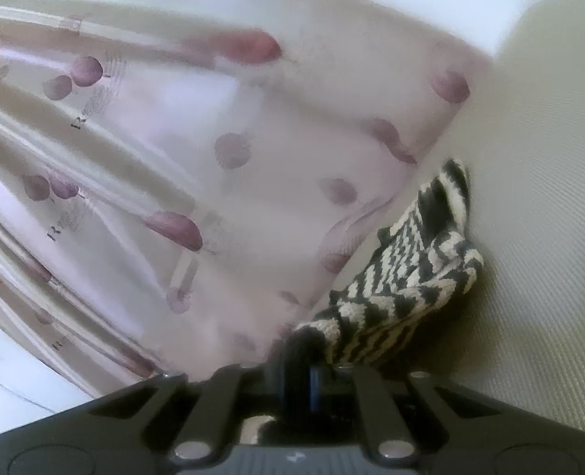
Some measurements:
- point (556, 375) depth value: 128mm
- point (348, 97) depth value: 560mm
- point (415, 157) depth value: 603mm
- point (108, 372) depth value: 1189mm
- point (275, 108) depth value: 629mm
